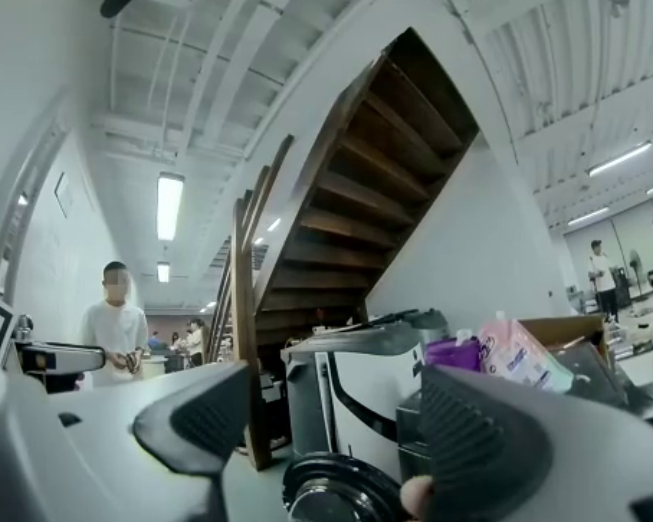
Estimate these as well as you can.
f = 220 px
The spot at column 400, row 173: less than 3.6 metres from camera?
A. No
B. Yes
B
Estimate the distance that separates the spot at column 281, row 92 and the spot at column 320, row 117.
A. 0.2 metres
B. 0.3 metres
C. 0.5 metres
B
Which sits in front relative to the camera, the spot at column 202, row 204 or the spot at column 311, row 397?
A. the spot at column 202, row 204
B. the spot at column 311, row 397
B
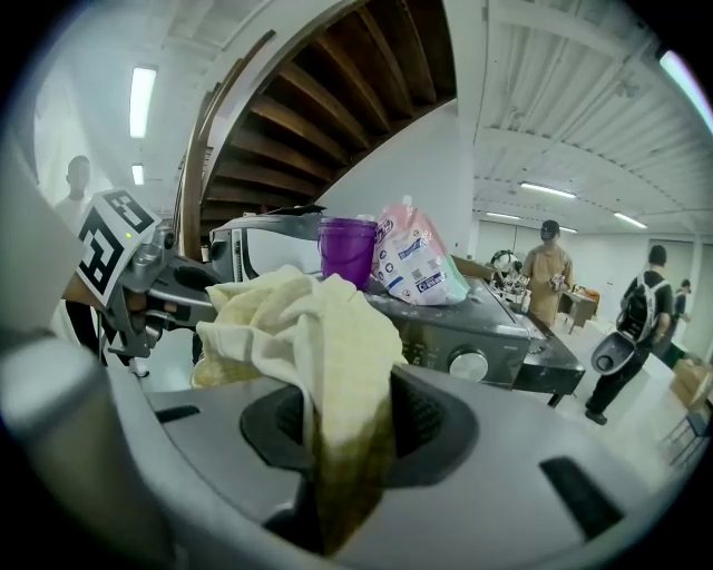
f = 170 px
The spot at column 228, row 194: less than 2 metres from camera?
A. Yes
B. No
A
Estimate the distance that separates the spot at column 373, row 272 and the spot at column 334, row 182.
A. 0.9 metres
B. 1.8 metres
B
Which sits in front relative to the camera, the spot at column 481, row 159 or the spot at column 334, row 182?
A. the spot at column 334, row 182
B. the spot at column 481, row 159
A
